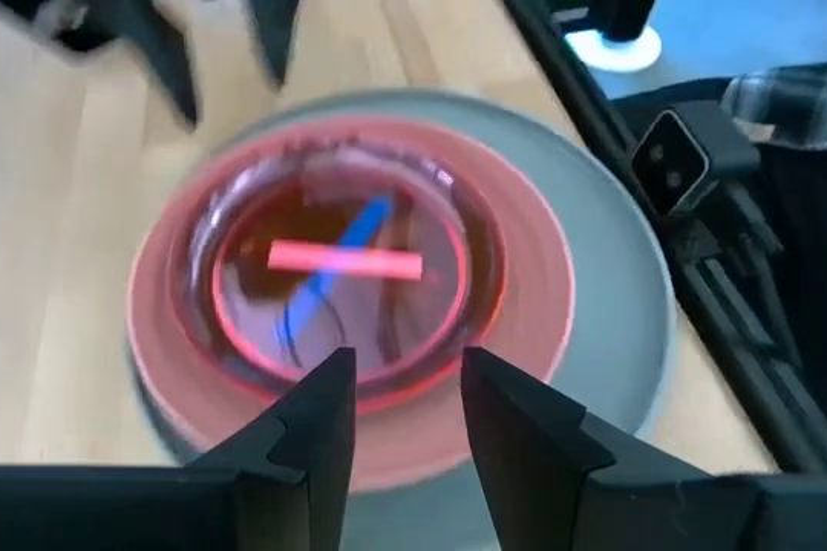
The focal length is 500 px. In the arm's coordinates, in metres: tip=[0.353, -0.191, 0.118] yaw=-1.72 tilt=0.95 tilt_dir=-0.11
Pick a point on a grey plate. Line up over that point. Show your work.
Grey plate: pixel (429, 515)
Where the gripper would land: (402, 462)
Error right in the image ≈ 0.010 m
Error up in the image ≈ -0.012 m
Image right, in the arm's axes = (cos(yaw), sin(yaw)) = (cos(-1.72), sin(-1.72)) = (-0.149, -0.989)
Image up, in the arm's axes = (-sin(yaw), cos(yaw)) = (0.989, -0.149)
Move = error right × image right + error up × image up = 0.010 × (-0.149, -0.989) + (-0.012) × (0.989, -0.149) = (-0.013, -0.008) m
Goal = tip + move = (0.353, -0.191) + (-0.013, -0.008) = (0.340, -0.199) m
Distance to move = √((-0.013)² + (-0.008)²) = 0.015 m
Lined up before moving (within 0.02 m)? 0.015 < 0.02, so yes
